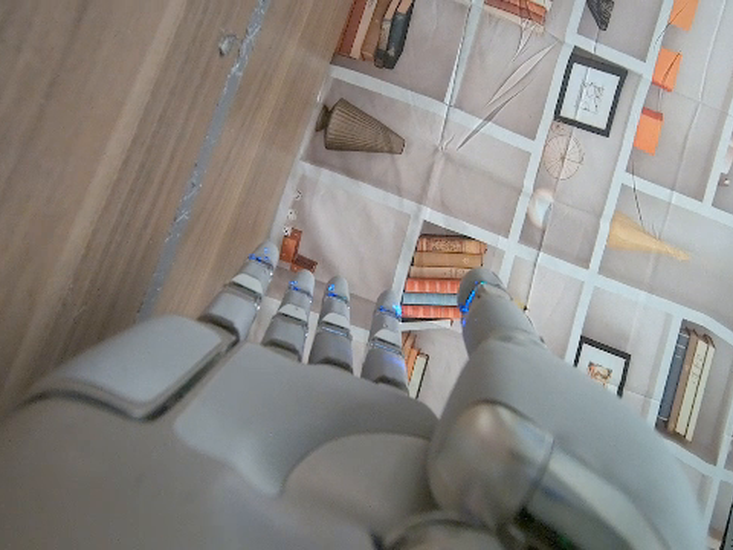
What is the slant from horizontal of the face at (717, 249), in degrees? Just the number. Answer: 88
